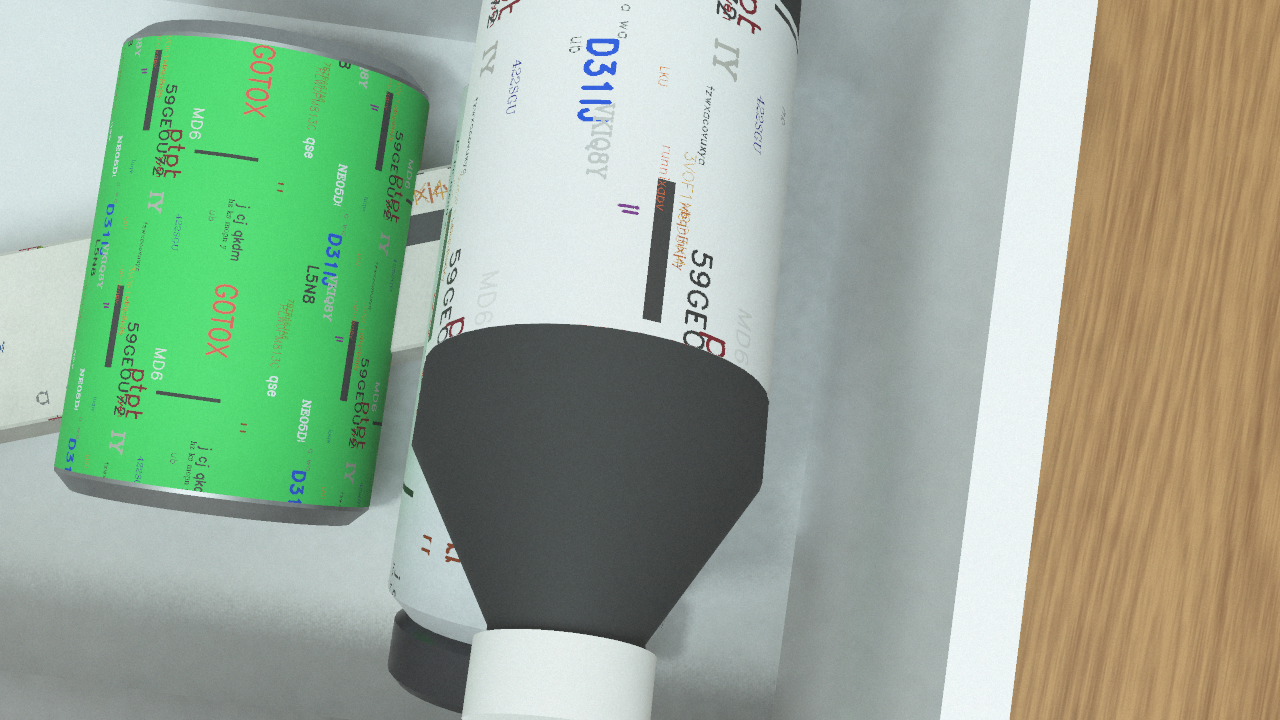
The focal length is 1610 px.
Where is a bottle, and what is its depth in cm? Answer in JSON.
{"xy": [604, 330], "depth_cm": 24.9}
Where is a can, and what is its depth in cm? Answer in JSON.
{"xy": [243, 275], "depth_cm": 35.5}
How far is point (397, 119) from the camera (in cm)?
37.7
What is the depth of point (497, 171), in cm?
26.6
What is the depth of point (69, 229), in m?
0.430
